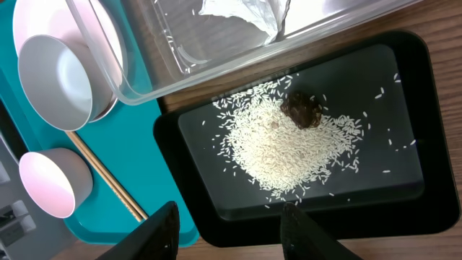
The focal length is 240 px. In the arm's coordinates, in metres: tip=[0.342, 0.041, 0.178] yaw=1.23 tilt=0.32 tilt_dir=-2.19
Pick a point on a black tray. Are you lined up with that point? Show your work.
Black tray: pixel (403, 203)
Spot straight below the gripper: (280, 108)
Gap right in the image ≈ 0.138 m
Gap up in the image ≈ -0.092 m
Image right, in the arm's axes = (cos(yaw), sin(yaw)) = (cos(1.23), sin(1.23)) = (0.334, 0.942)
Image up, in the arm's axes = (-sin(yaw), cos(yaw)) = (-0.942, 0.334)
Move = gap right × image right + gap up × image up = 0.138 × (0.334, 0.942) + (-0.092) × (-0.942, 0.334) = (0.133, 0.099) m
Target = tip + move = (0.342, 0.041) + (0.133, 0.099) = (0.475, 0.140) m
Distance to move = √(0.133² + 0.099²) = 0.166 m
Lined up (within 0.02 m)? 0.166 ≥ 0.02, so no
